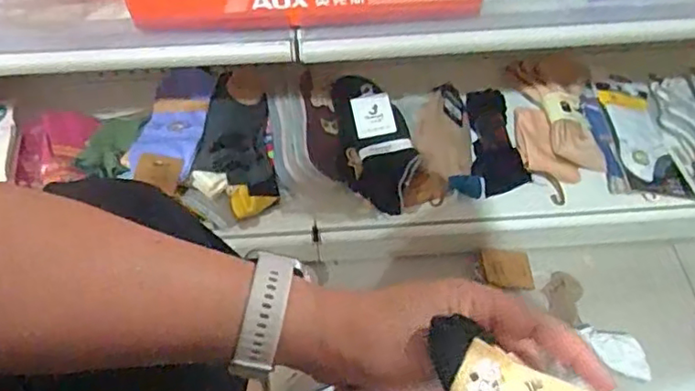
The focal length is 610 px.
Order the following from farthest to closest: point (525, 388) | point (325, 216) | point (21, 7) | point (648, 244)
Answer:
point (648, 244)
point (325, 216)
point (21, 7)
point (525, 388)

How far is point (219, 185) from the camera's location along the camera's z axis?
2.596 ft

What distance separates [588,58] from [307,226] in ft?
1.74

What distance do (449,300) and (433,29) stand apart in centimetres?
38.1

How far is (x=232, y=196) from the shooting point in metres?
0.80

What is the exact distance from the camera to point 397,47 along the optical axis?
0.63 meters

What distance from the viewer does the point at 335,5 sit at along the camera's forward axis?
23.63 inches

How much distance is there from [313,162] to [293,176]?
3.9 centimetres

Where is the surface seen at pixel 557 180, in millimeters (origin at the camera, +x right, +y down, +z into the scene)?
(297, -21, 858)

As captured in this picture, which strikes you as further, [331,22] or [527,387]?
[331,22]

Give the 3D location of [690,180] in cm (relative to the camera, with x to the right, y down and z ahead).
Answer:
(47.3, -2.1, 83.5)

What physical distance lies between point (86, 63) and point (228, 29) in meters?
0.15

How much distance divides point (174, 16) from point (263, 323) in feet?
1.33

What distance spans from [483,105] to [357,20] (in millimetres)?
359

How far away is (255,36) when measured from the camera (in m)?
0.62

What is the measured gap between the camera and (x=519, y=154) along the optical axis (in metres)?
0.87

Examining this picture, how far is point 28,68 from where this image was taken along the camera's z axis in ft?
2.03

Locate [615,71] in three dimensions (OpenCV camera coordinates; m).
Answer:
(0.430, -0.199, 0.971)

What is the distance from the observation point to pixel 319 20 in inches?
23.97

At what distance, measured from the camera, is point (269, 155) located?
33.38 inches

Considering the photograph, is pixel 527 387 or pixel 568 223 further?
pixel 568 223

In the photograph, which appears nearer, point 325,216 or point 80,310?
point 80,310

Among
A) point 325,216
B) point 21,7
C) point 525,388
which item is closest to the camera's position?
point 525,388
